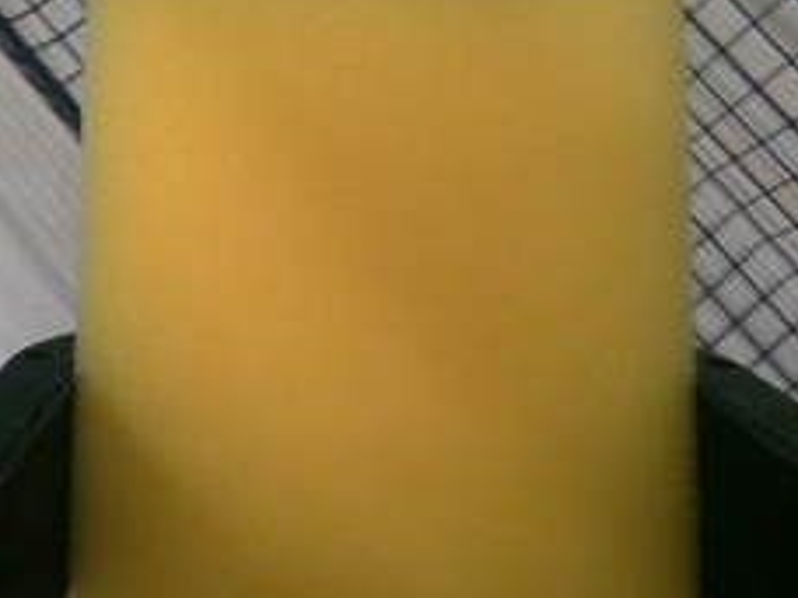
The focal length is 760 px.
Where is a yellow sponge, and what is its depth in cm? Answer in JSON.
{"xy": [386, 337], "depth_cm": 7.8}
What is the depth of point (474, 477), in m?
0.078
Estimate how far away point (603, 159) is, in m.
0.080
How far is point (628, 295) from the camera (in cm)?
7.9
